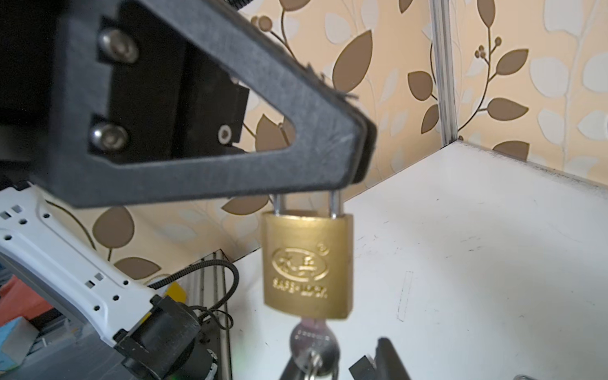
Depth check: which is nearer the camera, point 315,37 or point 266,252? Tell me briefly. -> Looks like point 266,252.
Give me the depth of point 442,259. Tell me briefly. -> I'd say 44.2 cm.
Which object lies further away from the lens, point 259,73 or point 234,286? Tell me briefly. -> That's point 234,286.
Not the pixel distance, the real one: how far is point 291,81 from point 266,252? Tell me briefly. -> Best guess: 4.1 cm.
